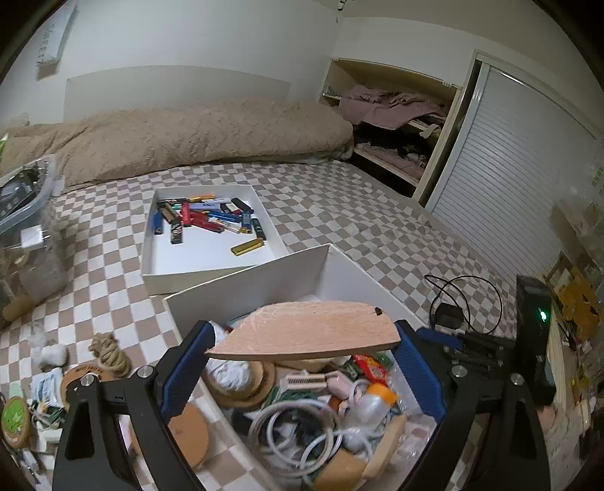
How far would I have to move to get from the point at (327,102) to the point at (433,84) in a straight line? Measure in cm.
approximately 68.3 cm
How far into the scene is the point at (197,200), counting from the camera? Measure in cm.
approximately 55.4 cm
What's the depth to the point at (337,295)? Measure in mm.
approximately 391 mm
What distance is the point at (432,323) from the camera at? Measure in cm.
approximately 44.4 cm
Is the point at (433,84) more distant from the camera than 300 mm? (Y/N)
Y
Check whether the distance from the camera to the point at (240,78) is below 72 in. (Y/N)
Y
